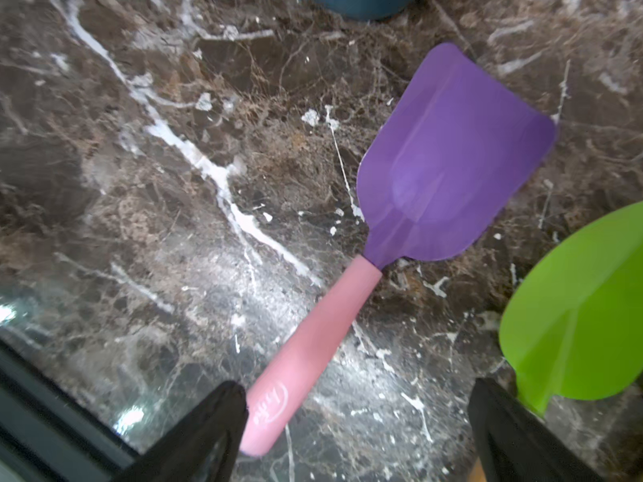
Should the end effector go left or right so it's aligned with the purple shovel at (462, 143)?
Right!
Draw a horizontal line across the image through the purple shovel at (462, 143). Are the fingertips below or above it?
The fingertips appear below the purple shovel at (462, 143) in the image.
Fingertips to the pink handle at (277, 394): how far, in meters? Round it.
Something like 0.05 meters.
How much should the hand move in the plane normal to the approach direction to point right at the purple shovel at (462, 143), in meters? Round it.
It's 0.05 meters right and 0.07 meters up.
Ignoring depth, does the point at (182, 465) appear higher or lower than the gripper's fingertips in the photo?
The point at (182, 465) is lower in the photo.
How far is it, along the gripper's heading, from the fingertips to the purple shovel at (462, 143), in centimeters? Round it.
About 8 centimeters along the axis.
